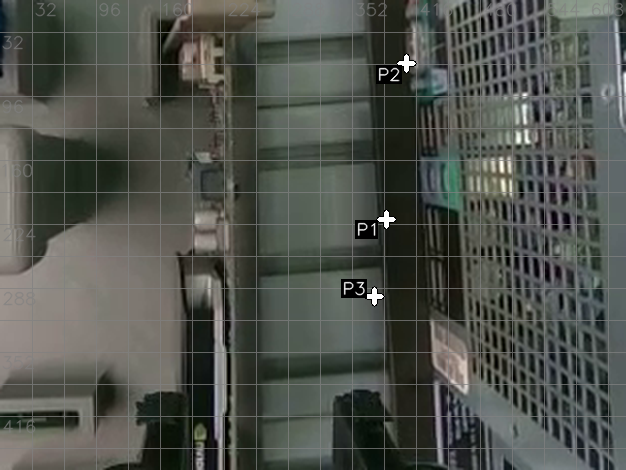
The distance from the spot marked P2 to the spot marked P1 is 56 millimetres.
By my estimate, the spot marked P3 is 307 millimetres from the camera.
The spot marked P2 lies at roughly 279 millimetres from the camera.
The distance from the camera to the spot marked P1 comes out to 286 millimetres.
